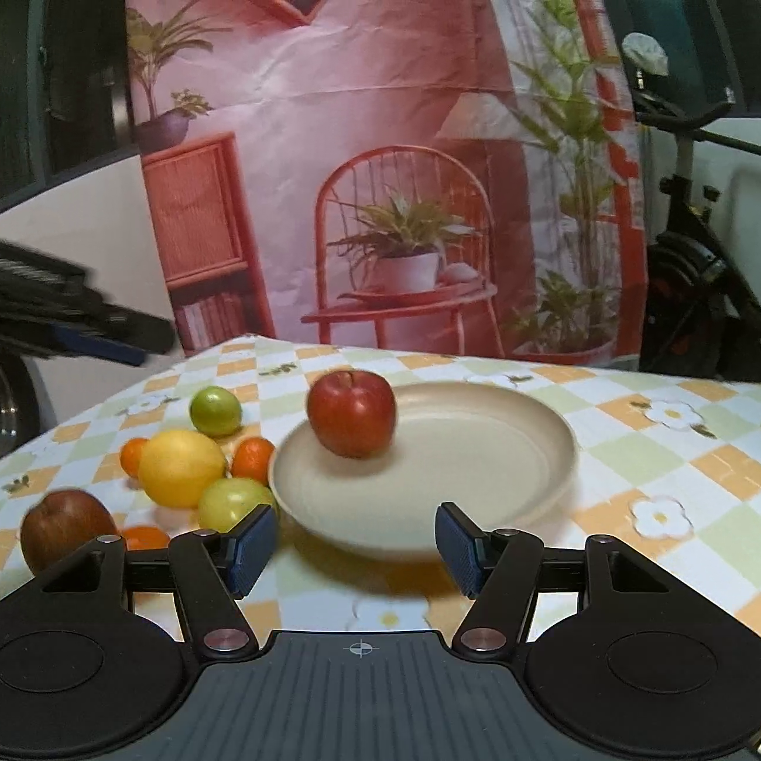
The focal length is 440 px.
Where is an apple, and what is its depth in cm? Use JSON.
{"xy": [351, 405], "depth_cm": 28.4}
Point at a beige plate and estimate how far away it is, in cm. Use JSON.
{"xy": [481, 448], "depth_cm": 29.7}
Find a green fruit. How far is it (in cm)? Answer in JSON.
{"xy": [215, 408], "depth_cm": 36.9}
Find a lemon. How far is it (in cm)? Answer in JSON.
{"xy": [178, 463], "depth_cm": 26.7}
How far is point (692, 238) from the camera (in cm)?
87.7
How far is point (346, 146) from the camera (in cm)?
80.0
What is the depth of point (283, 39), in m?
0.672
